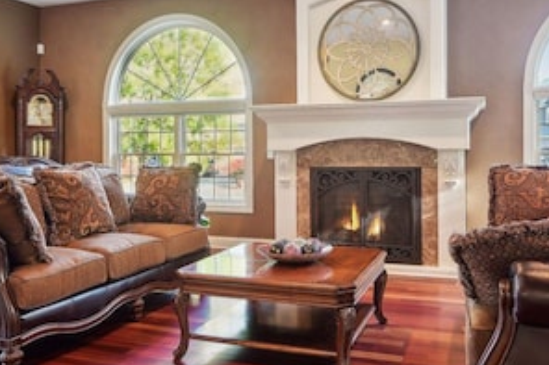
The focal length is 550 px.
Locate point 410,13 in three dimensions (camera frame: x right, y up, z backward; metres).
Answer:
(1.17, 1.44, -4.55)

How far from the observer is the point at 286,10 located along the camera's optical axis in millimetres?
5262

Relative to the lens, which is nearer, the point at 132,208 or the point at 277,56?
the point at 132,208

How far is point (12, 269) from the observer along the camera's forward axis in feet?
9.04

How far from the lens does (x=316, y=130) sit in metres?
4.87

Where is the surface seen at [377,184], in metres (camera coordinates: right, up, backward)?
(0.92, -0.01, -4.80)

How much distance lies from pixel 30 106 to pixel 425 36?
4.26 m

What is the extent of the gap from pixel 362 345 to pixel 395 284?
1.44 m

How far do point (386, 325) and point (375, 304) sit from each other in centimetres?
14

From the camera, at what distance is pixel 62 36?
20.8ft

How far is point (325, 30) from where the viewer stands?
4.84 m

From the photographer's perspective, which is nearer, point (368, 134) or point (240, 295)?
point (240, 295)

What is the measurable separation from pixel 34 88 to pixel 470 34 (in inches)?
179

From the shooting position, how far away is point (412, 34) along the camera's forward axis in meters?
4.55

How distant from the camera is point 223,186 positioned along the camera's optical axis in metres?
5.75

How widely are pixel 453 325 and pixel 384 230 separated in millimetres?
1583

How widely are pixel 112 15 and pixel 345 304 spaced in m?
4.83

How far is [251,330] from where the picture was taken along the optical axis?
283 cm

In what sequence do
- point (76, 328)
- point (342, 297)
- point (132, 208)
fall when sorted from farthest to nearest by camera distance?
1. point (132, 208)
2. point (76, 328)
3. point (342, 297)

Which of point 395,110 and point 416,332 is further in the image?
point 395,110

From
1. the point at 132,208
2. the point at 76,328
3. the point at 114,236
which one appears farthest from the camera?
the point at 132,208

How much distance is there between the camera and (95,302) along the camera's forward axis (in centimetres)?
303

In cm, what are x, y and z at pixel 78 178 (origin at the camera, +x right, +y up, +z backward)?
(-126, 3, -362)
